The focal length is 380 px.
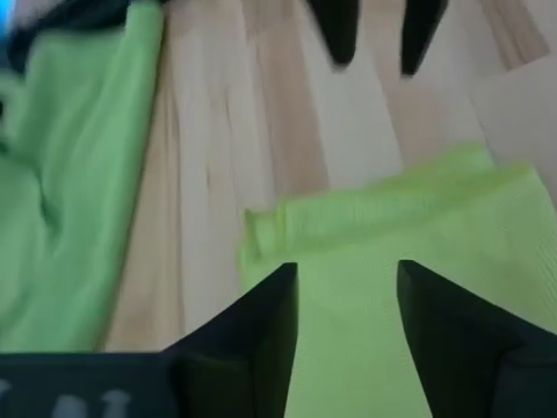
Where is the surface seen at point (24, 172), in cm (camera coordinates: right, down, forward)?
(-22.7, -3.3, 35.8)

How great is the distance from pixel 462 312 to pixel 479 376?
0.040 feet

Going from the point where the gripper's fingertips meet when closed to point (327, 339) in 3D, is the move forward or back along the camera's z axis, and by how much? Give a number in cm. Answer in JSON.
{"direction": "forward", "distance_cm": 8.3}

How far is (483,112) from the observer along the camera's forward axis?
7.36 inches

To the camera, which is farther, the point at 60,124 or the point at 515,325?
the point at 60,124

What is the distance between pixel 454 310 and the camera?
7.0cm

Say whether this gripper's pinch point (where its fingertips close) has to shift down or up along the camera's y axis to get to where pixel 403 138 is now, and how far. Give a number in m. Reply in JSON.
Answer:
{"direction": "up", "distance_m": 0.059}

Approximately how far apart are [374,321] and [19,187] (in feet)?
1.11

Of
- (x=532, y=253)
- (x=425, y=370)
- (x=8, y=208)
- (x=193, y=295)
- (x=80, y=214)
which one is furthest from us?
(x=8, y=208)

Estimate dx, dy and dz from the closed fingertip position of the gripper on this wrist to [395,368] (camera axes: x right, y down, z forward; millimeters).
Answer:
(35, 55, 63)

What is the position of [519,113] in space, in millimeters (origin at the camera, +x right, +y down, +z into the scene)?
(120, -48, 177)

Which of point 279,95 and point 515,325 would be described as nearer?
point 515,325

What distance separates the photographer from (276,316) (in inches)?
2.88

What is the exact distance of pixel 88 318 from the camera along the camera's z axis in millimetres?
265

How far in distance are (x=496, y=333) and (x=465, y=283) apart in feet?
0.39

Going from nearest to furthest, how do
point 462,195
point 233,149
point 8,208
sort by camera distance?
point 462,195 → point 233,149 → point 8,208

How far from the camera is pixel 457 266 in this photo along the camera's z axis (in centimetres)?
17.0

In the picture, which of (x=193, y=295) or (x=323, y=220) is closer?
(x=323, y=220)

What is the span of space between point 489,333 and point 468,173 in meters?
0.14

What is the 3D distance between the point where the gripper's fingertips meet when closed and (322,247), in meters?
0.10

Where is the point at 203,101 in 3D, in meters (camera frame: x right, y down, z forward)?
(-0.057, -0.083, 0.296)

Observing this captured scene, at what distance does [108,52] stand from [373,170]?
0.29 m

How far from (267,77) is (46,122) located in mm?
227

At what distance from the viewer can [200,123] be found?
29.0 cm

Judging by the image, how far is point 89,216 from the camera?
0.30 metres

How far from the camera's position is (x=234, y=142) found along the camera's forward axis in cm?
26.7

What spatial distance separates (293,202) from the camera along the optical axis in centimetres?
22.2
